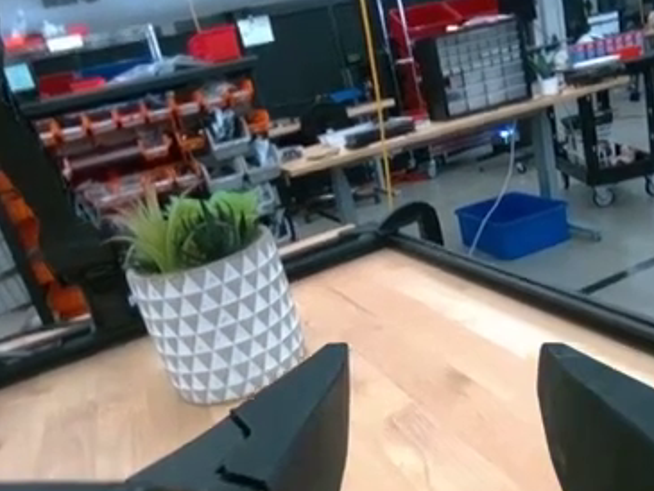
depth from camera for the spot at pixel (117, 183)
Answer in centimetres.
214.7 cm or so.
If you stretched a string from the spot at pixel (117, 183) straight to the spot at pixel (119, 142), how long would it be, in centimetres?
Close to 14.5 cm.
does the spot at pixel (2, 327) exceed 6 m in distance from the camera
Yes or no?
No
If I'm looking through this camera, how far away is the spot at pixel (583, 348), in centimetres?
Depth: 43.2 cm.
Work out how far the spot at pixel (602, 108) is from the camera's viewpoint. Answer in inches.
Its depth is about 121.6 in.
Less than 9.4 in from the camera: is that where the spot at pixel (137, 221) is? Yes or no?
No
